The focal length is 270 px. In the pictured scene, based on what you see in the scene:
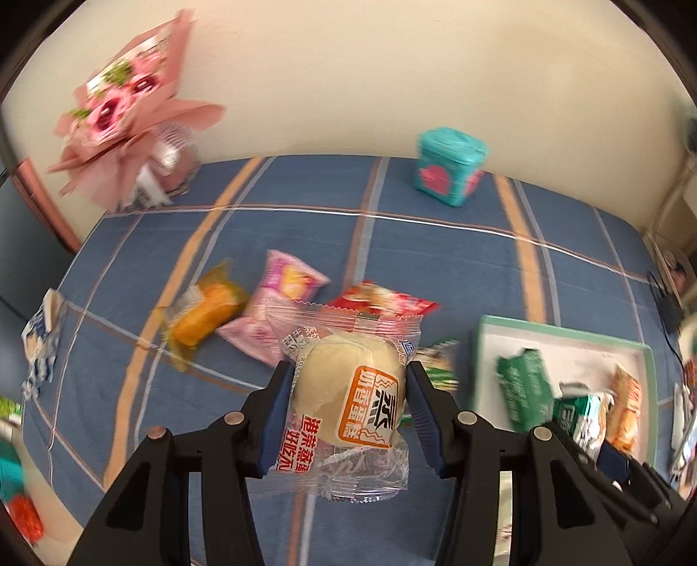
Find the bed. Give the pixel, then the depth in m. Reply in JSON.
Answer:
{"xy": [436, 244], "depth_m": 0.297}

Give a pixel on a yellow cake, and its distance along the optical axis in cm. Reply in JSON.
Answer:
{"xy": [205, 314], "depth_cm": 22.7}

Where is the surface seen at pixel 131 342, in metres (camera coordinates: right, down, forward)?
(-0.273, 0.055, 0.253)

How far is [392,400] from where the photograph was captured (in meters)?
0.10

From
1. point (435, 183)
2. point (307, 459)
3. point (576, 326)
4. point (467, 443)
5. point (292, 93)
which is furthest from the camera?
point (292, 93)

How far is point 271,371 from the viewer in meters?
0.24

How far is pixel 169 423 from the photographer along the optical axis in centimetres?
20.7

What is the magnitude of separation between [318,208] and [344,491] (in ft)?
1.06

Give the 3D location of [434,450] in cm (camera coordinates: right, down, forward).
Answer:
(2.7, 4.7, 7.0)

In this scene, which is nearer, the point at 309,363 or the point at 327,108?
the point at 309,363

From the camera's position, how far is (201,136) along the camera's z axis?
43.2 centimetres

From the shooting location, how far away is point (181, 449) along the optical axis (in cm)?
6.2

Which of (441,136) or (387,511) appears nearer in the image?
(387,511)

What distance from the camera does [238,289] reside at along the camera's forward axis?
0.819 ft

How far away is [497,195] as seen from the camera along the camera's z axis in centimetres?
34.8

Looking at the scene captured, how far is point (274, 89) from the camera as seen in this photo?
35.4 cm

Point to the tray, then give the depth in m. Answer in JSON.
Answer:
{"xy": [566, 340], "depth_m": 0.213}

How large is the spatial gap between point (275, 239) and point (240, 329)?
0.14m

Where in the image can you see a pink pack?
[259, 313]

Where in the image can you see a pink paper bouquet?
[131,109]

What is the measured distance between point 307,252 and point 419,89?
32.8 cm

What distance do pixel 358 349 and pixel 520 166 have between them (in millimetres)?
492
